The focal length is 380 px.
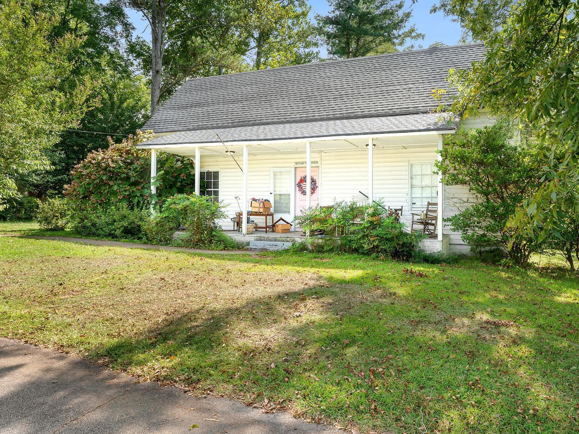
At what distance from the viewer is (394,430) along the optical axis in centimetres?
272

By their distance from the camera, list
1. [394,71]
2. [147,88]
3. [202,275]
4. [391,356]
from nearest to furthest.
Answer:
[391,356], [202,275], [394,71], [147,88]

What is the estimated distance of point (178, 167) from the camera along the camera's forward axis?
15.0 metres

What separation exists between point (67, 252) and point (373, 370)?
9.01 metres

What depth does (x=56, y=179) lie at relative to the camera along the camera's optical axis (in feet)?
75.9

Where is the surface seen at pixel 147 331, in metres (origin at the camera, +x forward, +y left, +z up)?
(4.89, 1.70, -1.40)

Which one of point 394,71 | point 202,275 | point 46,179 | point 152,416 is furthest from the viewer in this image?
point 46,179

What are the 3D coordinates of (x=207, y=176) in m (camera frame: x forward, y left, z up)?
(15.79, 3.16, 1.60)

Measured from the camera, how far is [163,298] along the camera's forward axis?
615cm

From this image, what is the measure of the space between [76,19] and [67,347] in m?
29.0

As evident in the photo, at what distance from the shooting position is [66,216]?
49.0ft

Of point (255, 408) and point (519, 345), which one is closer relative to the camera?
point (255, 408)

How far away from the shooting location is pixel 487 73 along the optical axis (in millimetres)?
4484

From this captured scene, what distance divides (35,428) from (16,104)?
9.41 m

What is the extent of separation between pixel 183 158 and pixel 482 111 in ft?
35.4

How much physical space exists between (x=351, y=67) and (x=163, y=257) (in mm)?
10176

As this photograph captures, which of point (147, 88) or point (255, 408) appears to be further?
point (147, 88)

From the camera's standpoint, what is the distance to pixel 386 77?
13.4 metres

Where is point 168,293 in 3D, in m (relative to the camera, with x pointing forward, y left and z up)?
(6.43, 1.90, -1.24)

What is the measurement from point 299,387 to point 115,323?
2928 mm

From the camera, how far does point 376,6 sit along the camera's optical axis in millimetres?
24708

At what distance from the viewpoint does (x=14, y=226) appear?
57.6 feet

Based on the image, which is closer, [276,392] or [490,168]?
[276,392]
